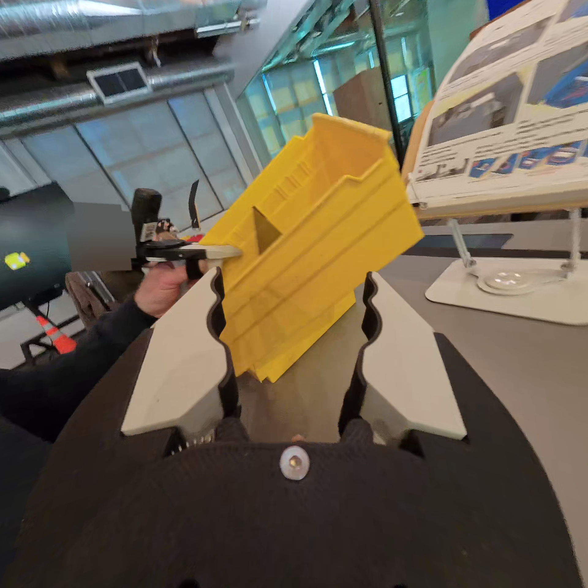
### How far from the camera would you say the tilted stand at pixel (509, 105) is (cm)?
35.4

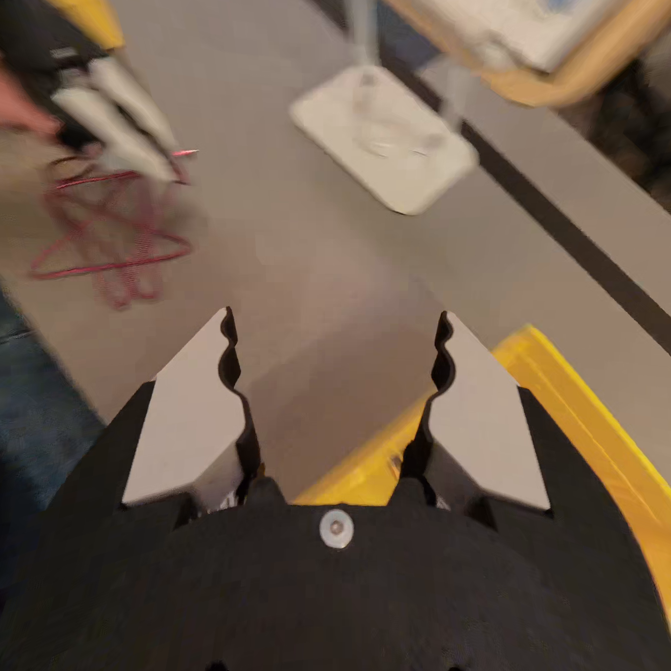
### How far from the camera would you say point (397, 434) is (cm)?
21.9

